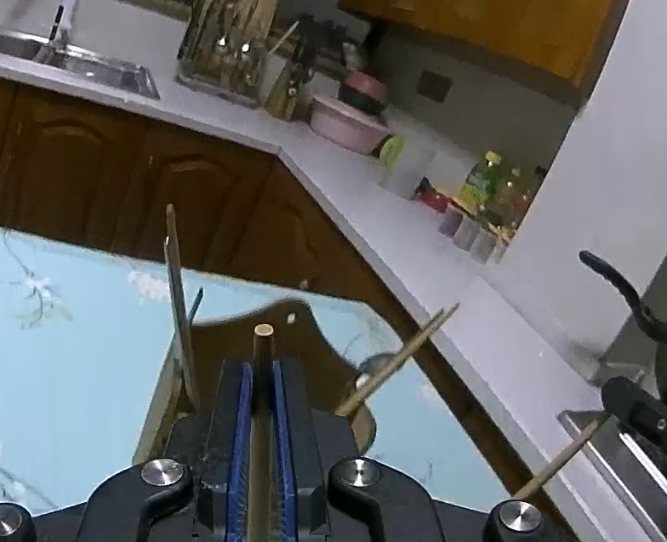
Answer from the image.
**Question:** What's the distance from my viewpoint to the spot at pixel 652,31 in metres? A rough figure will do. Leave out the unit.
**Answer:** 0.8

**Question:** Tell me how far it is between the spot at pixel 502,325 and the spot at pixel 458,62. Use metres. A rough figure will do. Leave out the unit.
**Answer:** 1.1

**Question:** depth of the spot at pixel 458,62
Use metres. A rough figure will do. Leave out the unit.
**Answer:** 1.7

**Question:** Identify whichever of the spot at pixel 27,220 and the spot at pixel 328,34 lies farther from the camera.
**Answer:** spot at pixel 328,34

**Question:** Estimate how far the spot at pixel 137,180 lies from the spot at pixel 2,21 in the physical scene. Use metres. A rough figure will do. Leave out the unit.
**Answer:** 0.8

